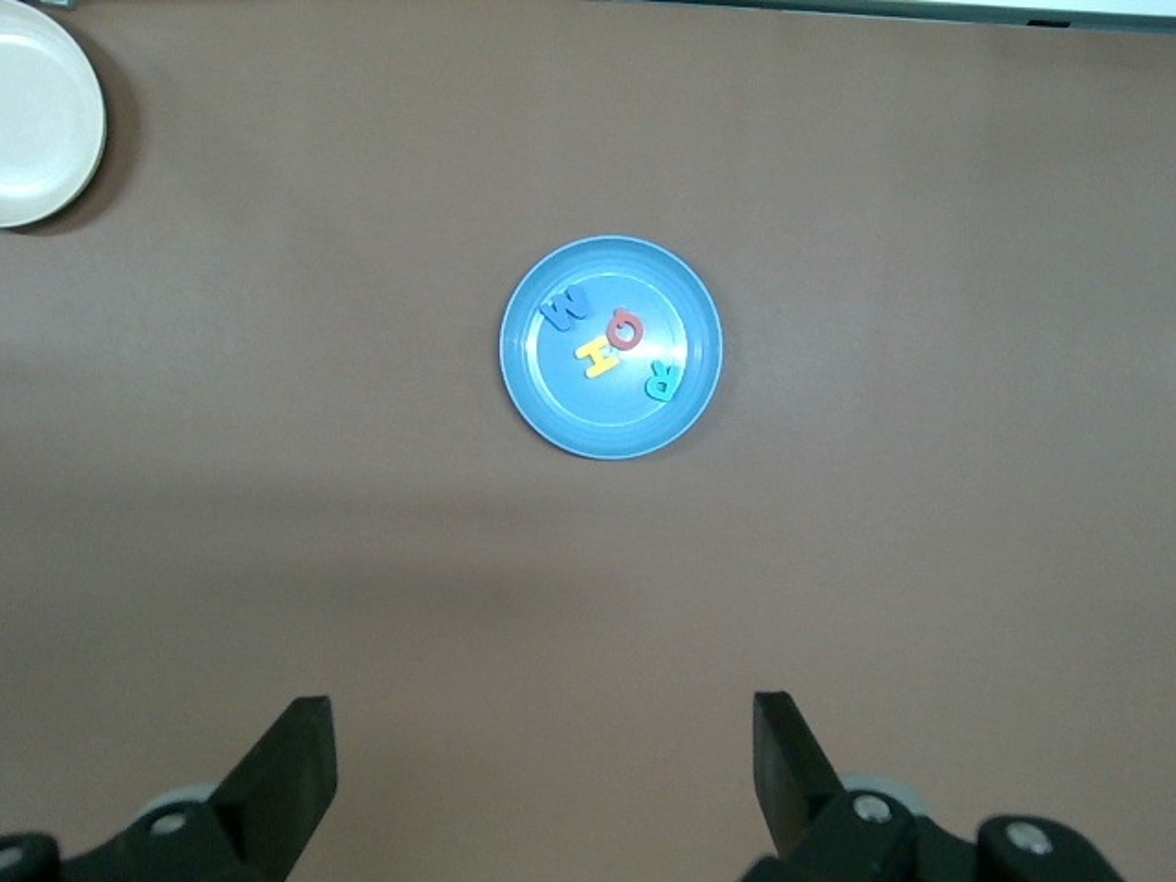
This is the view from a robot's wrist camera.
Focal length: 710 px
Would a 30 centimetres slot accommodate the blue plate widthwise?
yep
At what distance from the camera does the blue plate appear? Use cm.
65.5 centimetres.
